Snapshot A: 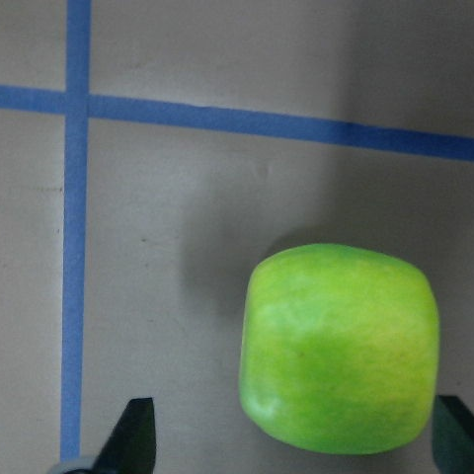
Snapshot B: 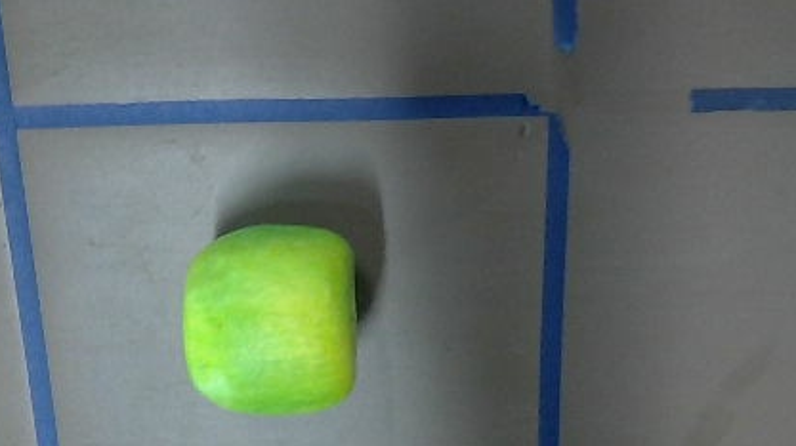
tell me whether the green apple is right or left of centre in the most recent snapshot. Left
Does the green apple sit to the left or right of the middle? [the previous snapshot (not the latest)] Right
